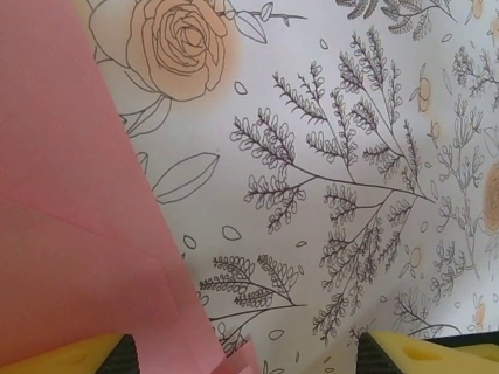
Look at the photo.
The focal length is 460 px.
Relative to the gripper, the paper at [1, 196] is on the left.
